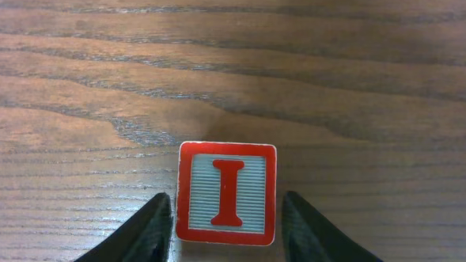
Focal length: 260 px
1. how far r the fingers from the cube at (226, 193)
2.2 cm.
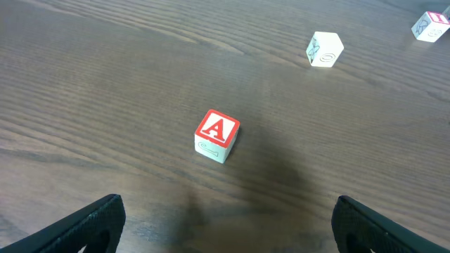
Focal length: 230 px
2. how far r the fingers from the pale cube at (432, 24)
42.6 cm.
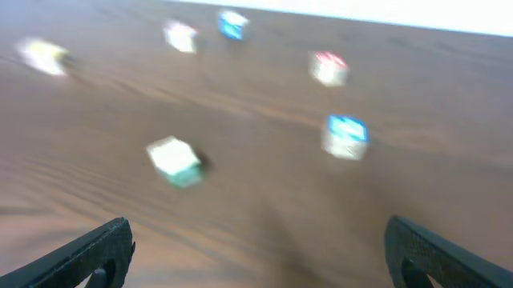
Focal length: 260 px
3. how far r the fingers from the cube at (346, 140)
20.2 cm.
